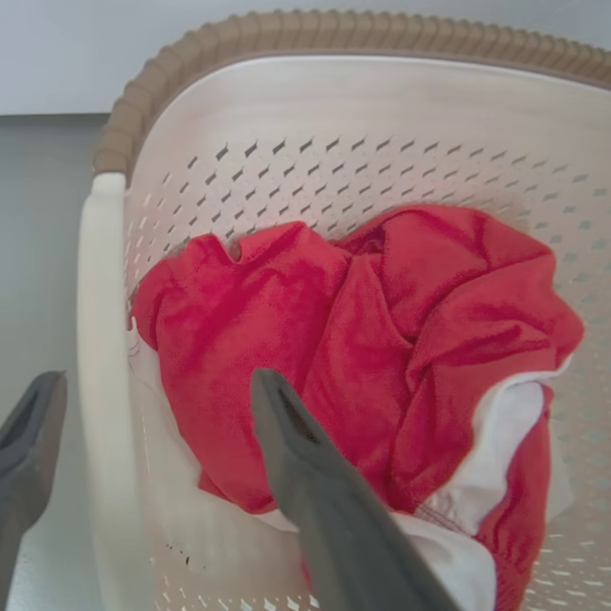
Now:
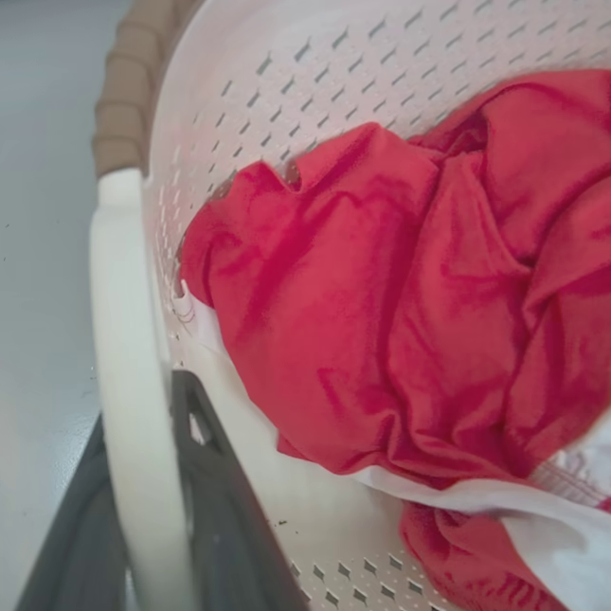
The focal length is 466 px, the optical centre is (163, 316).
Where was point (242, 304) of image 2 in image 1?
moved
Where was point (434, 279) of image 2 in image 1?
moved
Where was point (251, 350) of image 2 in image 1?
moved
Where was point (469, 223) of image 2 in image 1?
moved
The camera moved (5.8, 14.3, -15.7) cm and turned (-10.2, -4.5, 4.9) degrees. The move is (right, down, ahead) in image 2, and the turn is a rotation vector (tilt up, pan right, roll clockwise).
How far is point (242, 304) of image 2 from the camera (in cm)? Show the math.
Same point in image 1: it moved, so can't triangulate
Depth by eye ~ 21.2 cm
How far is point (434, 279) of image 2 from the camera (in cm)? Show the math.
Same point in image 1: it moved, so can't triangulate
Depth by eye ~ 20.2 cm
